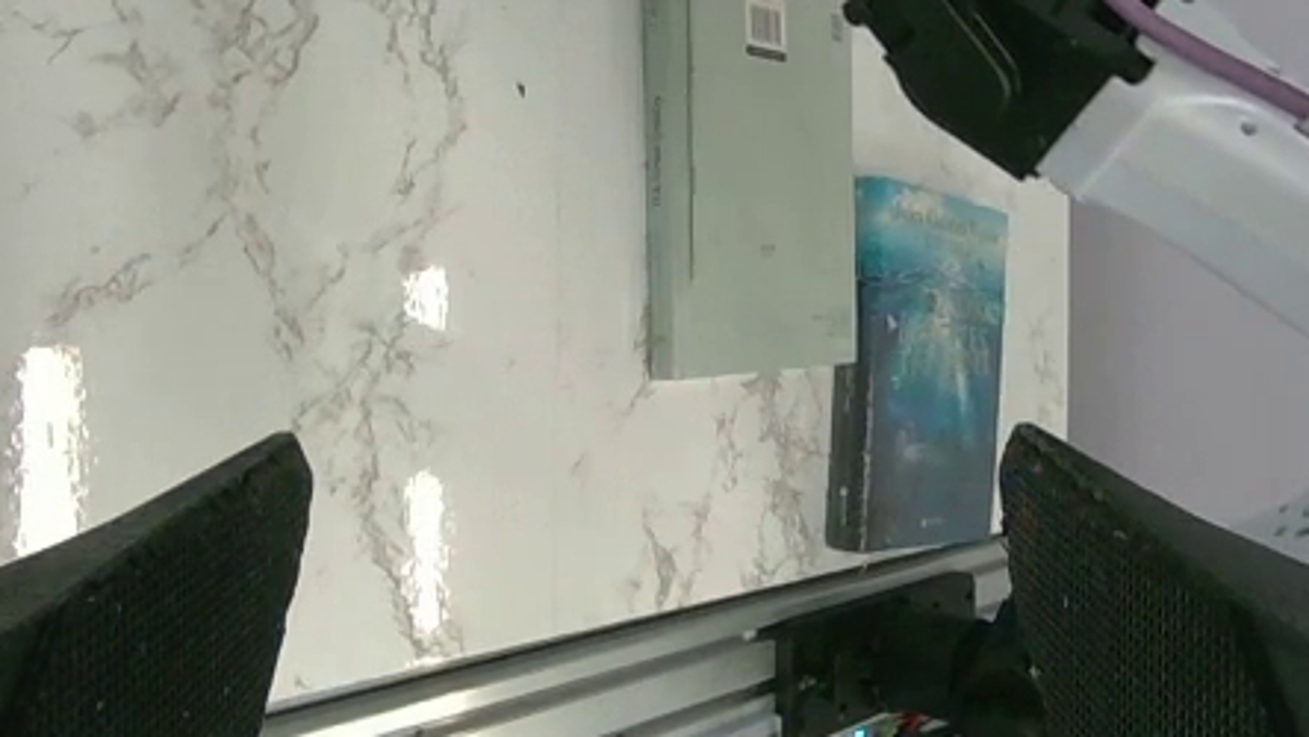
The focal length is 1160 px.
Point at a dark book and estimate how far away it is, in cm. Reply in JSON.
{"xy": [921, 390], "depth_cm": 69.4}
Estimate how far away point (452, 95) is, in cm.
48.8
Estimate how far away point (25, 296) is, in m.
0.371
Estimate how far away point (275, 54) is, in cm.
43.1
